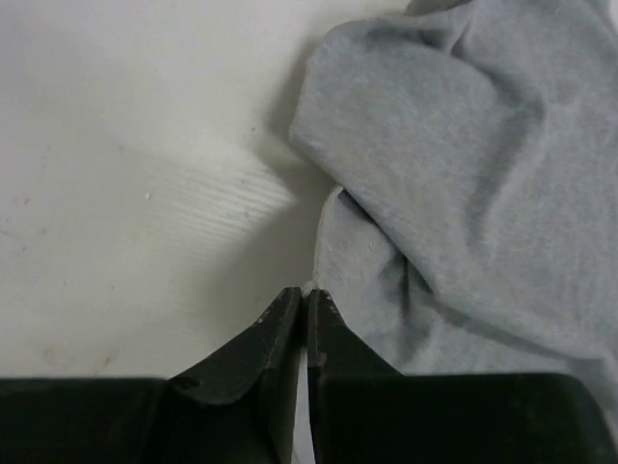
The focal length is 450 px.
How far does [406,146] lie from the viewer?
272mm

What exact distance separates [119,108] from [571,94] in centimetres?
34.0

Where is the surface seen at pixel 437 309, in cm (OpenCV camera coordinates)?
(7.7, 4.7, 26.7)

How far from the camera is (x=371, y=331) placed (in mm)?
250

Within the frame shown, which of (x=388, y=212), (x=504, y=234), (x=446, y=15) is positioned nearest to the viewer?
(x=388, y=212)

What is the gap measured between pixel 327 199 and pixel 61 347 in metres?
0.14

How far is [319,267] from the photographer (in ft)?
0.76

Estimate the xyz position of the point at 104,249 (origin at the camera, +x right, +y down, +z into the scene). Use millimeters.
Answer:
(-95, 8, 210)

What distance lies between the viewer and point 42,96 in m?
0.20

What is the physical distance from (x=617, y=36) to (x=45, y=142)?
450 mm

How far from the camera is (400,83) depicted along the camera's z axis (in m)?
0.27

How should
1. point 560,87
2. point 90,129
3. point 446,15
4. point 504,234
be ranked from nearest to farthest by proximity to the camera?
point 90,129
point 446,15
point 504,234
point 560,87

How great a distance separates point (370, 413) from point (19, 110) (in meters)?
0.22

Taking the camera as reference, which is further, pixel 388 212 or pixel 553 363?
pixel 553 363

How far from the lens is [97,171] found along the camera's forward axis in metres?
0.21

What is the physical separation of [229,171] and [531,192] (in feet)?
0.76

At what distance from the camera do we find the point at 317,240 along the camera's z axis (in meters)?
0.24

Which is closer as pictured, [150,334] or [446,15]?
[150,334]

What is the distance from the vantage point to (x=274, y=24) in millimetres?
256

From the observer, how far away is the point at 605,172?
376 millimetres

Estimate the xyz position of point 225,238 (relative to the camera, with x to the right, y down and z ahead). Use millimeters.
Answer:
(-43, 4, 234)

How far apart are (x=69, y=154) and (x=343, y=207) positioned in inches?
5.33

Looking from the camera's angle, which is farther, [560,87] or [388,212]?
[560,87]
